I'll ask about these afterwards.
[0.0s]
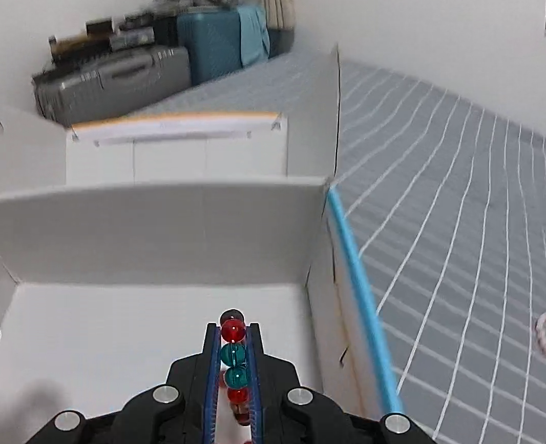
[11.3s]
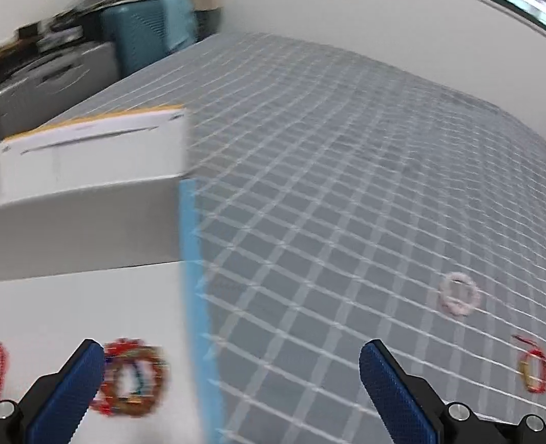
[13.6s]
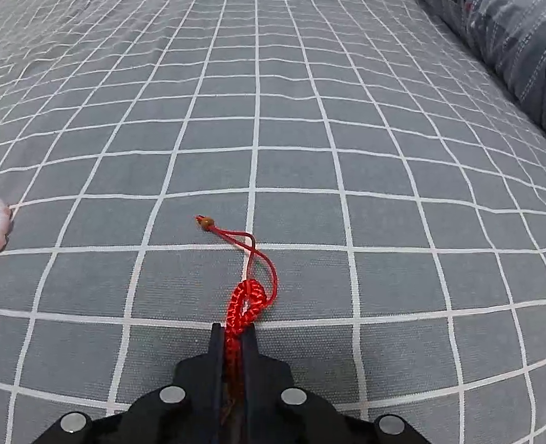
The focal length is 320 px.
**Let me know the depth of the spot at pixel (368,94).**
256 millimetres.

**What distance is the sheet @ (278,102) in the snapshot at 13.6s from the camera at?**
232 millimetres.

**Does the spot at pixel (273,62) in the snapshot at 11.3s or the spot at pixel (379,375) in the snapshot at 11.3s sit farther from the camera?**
The spot at pixel (273,62) in the snapshot at 11.3s.

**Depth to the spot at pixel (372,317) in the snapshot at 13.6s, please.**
128 millimetres.

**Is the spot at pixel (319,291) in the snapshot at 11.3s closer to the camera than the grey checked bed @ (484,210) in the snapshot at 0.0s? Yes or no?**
Yes.

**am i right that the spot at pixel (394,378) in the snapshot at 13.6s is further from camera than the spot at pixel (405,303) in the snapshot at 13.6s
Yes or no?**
No.

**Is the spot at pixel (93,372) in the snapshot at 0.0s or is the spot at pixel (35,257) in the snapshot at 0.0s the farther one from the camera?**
The spot at pixel (35,257) in the snapshot at 0.0s.

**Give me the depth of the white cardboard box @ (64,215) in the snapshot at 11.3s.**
257 millimetres.

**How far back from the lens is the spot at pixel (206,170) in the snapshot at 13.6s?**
177 millimetres.

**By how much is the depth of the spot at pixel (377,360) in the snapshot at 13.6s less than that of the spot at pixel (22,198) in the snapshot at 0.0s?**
89 millimetres.

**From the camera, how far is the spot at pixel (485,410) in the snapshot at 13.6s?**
102 millimetres.

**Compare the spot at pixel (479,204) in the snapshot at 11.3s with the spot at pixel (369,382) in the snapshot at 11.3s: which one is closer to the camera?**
The spot at pixel (369,382) in the snapshot at 11.3s.

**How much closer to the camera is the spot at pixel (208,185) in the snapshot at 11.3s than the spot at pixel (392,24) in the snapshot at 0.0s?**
454 millimetres.

